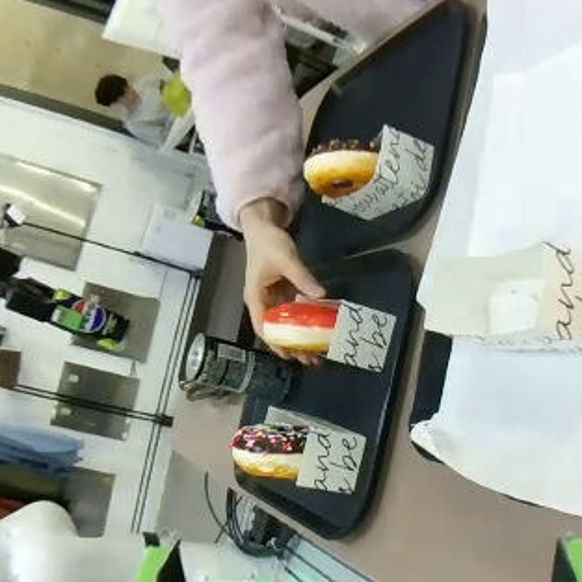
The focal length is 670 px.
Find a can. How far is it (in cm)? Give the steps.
Position in the image: (218, 363)
Edge pixels: (187, 357), (289, 387)
Apparent size = √((289 − 187)² + (387 − 357)²) = 106 px
Actual size ≈ 12.0 cm
Depth = focal length × actual size ÷ apparent size = 670 × 12.0 ÷ 106 = 75.8 cm
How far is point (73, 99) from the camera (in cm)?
375.8
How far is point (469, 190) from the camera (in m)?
0.485
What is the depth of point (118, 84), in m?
3.359
